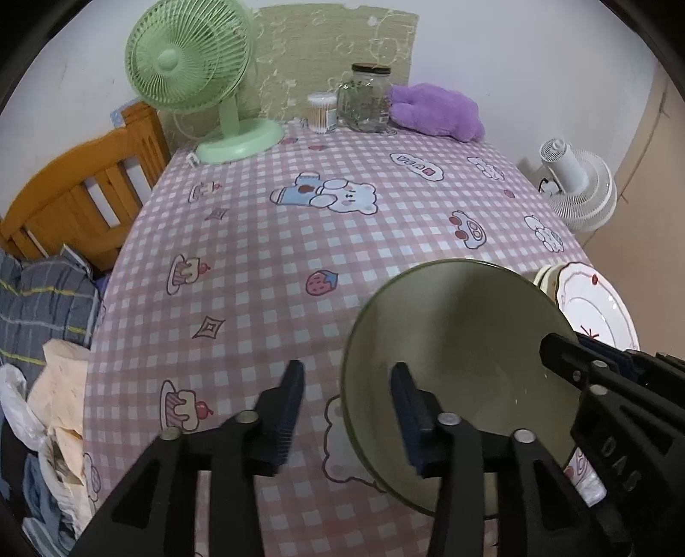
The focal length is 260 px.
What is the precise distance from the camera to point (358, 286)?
0.791ft

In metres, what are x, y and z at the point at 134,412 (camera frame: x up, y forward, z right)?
(-0.100, 0.161, -0.187)

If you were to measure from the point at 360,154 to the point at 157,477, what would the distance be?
443mm

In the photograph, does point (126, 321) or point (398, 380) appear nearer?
point (398, 380)

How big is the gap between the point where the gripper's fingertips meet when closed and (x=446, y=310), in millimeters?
64

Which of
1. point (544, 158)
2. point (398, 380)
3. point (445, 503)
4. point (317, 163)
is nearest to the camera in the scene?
point (445, 503)

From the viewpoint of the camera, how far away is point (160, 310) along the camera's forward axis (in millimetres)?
216

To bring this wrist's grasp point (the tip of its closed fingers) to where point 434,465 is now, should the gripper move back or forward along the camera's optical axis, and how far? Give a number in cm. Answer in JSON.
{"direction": "back", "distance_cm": 6.8}

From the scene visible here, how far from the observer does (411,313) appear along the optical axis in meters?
0.134

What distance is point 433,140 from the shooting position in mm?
437

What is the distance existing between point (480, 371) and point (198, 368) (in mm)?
211

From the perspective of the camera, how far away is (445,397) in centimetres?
13.5

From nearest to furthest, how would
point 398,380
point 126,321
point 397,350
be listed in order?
1. point 398,380
2. point 397,350
3. point 126,321

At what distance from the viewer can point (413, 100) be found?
41.5 cm

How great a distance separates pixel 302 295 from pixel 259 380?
83mm

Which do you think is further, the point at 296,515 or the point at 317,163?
the point at 317,163

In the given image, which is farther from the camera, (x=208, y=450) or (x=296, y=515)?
(x=296, y=515)

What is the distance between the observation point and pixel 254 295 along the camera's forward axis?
23.1 centimetres

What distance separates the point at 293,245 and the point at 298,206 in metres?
0.065

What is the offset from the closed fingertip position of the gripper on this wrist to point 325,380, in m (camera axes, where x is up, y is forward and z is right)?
(-0.027, 0.063, -0.015)

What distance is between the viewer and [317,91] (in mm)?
426

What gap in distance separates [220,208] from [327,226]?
0.478 ft

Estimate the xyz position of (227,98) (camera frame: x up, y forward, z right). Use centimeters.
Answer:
(33.7, 31.3, -19.8)

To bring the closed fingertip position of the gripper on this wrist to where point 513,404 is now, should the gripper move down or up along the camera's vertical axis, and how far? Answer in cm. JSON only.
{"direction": "down", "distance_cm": 2.6}

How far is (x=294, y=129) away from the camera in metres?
0.433

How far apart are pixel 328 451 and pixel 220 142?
48.9cm

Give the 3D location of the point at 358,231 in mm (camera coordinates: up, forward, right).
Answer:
(73, 279, 14)
